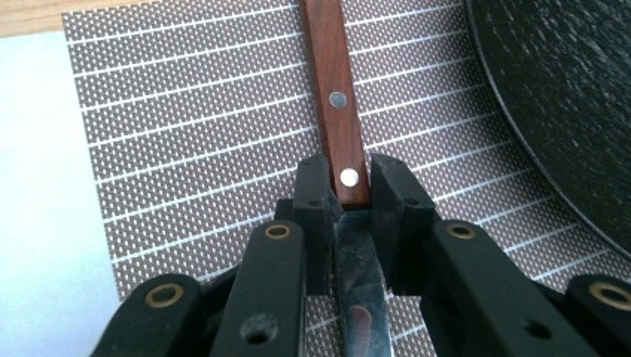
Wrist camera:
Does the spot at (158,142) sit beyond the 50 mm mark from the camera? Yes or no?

Yes

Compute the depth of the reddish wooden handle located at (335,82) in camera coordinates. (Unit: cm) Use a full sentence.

Relative to the camera, the reddish wooden handle located at (335,82) sits at a depth of 10.0 cm.

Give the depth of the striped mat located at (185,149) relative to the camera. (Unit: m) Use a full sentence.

The z-distance from the camera to the striped mat located at (185,149) is 0.110 m.

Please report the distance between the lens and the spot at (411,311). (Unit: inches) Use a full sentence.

Along the camera's viewing axis, the spot at (411,311) is 4.2 in out.

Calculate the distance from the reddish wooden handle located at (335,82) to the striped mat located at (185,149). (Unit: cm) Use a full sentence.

In the real scene, the reddish wooden handle located at (335,82) and the striped mat located at (185,149) are separated by 5.5 cm, point to point.

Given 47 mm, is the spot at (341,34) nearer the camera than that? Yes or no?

No

